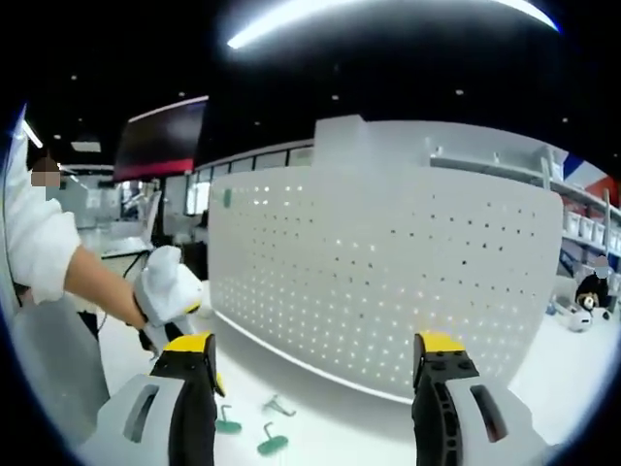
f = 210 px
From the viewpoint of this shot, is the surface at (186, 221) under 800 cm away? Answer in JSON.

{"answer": true}

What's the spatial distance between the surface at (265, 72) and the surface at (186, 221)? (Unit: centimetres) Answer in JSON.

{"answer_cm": 396.7}

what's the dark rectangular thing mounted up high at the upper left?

a big screen

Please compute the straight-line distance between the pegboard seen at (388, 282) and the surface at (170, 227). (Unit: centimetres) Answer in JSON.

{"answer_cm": 531.5}

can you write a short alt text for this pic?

A wrist-camera view of a white pegboard standing on a white table, with green-ended hooks lying in front of it and a gloved hand at the left.

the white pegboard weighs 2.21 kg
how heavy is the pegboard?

the pegboard weighs 2.21 kg.

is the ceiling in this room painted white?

no, it's dark

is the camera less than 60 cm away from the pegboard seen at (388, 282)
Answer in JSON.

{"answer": true}

